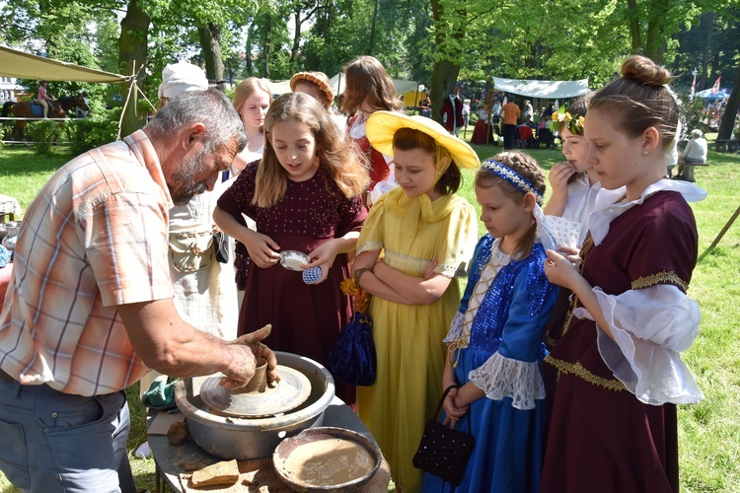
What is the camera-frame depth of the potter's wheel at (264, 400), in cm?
192.6
